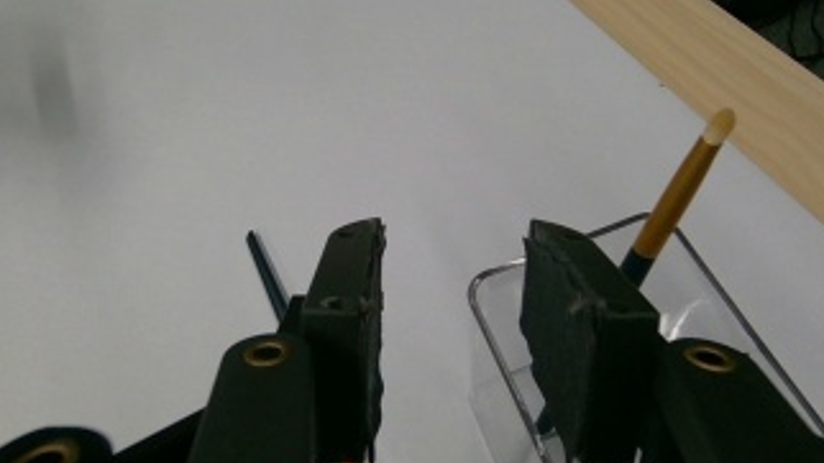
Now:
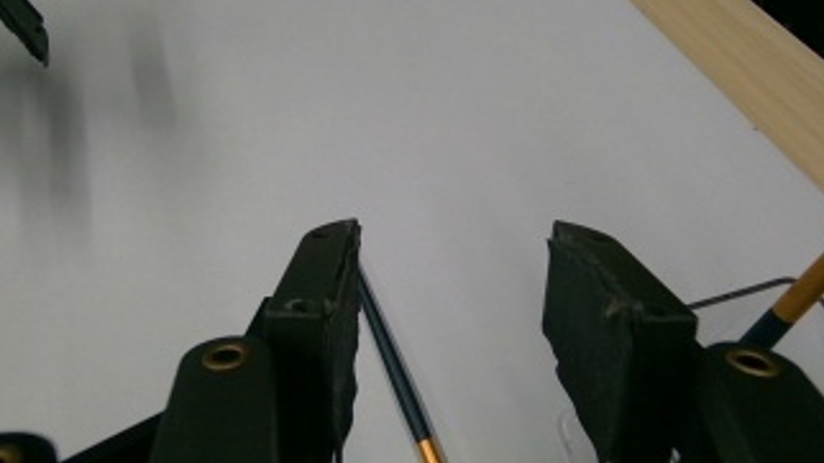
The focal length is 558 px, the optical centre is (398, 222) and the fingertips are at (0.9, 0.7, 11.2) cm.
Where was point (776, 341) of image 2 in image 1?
[642, 280]
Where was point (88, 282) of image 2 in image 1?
out of view
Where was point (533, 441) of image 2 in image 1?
[446, 416]
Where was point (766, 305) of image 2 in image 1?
[628, 244]
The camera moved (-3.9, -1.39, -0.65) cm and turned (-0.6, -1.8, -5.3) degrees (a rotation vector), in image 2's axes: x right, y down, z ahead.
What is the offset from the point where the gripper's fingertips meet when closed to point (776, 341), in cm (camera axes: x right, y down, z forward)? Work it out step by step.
In image 1: (642, 280)
Lens distortion: small
Without the rotation = (642, 280) rotated by (0.6, 1.8, 5.3) degrees = (657, 298)
Parallax in x = 657 − 776 = -119 px
Pixels from centre = 657 − 398 = 259 px
Depth = (focal length × move right − pixels from centre × move ahead) ÷ parallax = (558 × (-3.9) − 259 × (-0.65)) ÷ (-119) = (-2176.2 − (-168.35)) ÷ (-119) = -2007.85 ÷ (-119) = 16.9 cm
Right of the camera ≈ 11.6 cm
Down from the camera ≈ 3.6 cm
From the fingertips = (right, down, depth) − fingertips = (11.6, 3.6, 16.9) − (0.9, 0.7, 11.2) = (10.7, 2.9, 5.7) cm
Between the fingers? no
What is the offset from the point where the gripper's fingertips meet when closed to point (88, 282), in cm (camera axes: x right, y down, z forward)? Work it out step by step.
In image 1: out of view, so can't triangulate
Depth by eye ≈ 29.7 cm
Right of the camera = (x − centre x) × depth ÷ focal length = (88 − 398) × 29.7 ÷ 558 = -16.5 cm
Down from the camera = (y − centre y) × depth ÷ focal length = (282 − 222) × 29.7 ÷ 558 = 3.2 cm
From the fingertips = (right, down, depth) − fingertips = (-16.5, 3.2, 29.7) − (0.9, 0.7, 11.2) = (-17.4, 2.5, 18.5) cm
Between the fingers? no
